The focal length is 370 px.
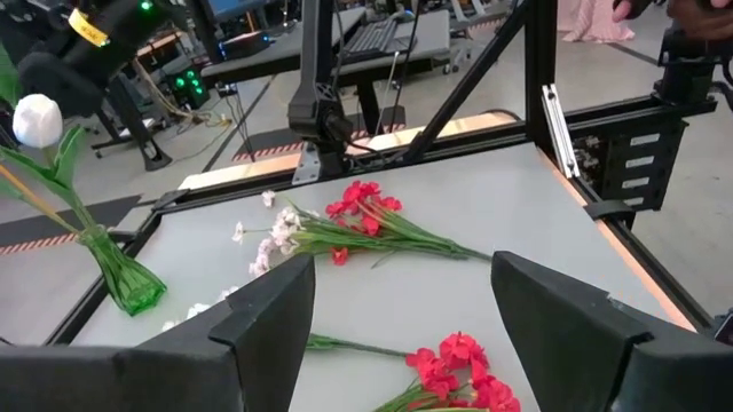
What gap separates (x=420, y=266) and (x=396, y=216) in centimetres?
8.8

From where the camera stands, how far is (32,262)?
2.50 m

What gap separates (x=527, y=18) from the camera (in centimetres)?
53.3

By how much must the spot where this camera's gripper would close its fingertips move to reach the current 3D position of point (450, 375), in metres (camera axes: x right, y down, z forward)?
(0.057, 0.118, 0.195)

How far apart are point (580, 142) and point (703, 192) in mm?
1432

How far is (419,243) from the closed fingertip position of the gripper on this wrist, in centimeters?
38.3

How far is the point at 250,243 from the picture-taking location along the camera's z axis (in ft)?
1.93

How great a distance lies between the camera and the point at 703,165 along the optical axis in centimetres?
172.6

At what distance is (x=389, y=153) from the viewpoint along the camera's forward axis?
0.70 meters

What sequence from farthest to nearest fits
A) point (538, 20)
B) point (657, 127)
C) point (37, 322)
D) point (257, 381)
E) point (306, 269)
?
point (37, 322) → point (657, 127) → point (538, 20) → point (306, 269) → point (257, 381)

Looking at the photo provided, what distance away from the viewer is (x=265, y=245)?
1.788 ft

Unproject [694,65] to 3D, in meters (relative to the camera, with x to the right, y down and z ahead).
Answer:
(0.508, -0.225, 0.574)

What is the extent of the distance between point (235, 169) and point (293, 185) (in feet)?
0.74

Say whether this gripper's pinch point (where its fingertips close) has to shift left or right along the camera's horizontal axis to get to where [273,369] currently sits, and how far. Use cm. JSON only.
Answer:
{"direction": "left", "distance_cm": 3.0}

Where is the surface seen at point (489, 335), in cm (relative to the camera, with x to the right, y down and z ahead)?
(12.0, 12.7, 37.1)

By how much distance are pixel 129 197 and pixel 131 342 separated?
3.05 metres

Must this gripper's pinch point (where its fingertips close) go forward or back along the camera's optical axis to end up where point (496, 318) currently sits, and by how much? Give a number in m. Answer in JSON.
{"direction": "forward", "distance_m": 0.275}

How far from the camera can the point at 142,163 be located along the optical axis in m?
3.58

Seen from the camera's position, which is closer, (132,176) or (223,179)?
(223,179)

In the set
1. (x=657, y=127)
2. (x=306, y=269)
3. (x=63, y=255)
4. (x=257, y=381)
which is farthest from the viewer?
(x=63, y=255)

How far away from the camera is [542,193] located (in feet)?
1.73

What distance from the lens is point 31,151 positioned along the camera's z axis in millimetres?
338

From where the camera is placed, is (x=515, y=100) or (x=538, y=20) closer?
(x=538, y=20)

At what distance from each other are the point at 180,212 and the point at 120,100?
3.25 m

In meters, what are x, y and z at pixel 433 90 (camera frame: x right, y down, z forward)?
(0.573, -1.065, 3.322)

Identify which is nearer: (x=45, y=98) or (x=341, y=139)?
(x=45, y=98)

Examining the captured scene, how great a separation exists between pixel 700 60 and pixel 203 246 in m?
0.84
